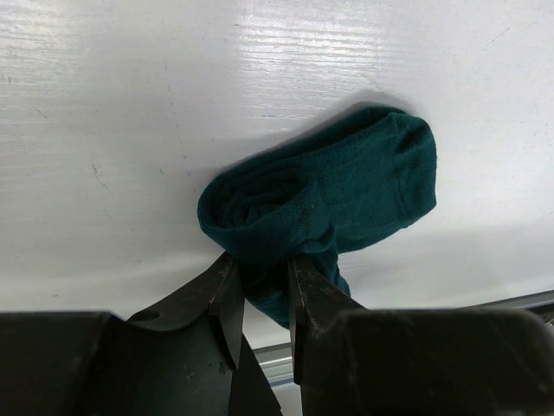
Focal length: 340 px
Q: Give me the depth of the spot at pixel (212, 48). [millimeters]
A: 100
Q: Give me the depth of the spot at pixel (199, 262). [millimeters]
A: 174
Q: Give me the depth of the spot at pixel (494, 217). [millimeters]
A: 224
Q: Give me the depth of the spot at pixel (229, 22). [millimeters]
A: 96
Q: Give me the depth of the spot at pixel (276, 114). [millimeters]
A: 123
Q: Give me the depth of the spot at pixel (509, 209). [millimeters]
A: 220
